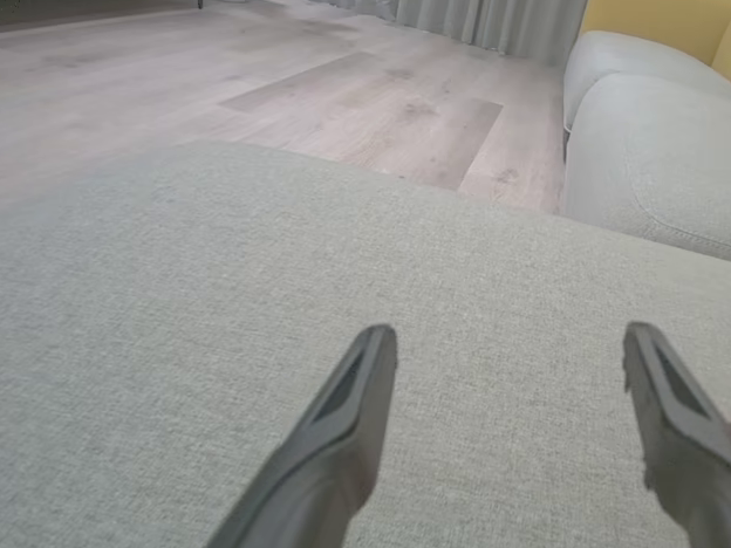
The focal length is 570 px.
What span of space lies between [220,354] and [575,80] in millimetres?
1892

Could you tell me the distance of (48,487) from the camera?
0.710 ft

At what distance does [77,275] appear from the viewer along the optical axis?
32.3 centimetres

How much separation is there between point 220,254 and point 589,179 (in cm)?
73.6

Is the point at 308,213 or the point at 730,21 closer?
the point at 308,213

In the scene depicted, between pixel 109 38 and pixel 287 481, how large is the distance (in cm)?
240.1

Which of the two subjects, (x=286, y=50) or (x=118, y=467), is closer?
(x=118, y=467)

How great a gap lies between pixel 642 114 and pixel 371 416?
1.093 m

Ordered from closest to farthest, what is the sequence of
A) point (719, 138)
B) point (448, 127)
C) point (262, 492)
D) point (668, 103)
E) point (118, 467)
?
point (262, 492) → point (118, 467) → point (719, 138) → point (668, 103) → point (448, 127)

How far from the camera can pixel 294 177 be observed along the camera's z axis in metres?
0.466

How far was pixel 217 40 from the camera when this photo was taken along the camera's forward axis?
95.43 inches

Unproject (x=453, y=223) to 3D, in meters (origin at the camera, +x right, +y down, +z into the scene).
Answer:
(0.064, -0.037, 0.417)

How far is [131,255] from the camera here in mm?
342

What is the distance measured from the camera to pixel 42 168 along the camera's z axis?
1.272 metres

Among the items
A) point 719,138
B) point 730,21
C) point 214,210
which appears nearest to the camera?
point 214,210

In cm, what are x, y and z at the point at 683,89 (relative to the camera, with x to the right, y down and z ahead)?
(76.3, -45.7, 127.1)

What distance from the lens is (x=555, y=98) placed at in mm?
2680

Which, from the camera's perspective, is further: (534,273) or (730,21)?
(730,21)

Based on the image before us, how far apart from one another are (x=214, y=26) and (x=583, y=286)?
262.9cm

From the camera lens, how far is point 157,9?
8.962 feet

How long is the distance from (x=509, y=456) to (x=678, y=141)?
30.94 inches

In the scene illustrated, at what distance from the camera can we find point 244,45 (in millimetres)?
2439

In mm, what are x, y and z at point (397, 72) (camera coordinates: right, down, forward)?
(145, -872, 2534)
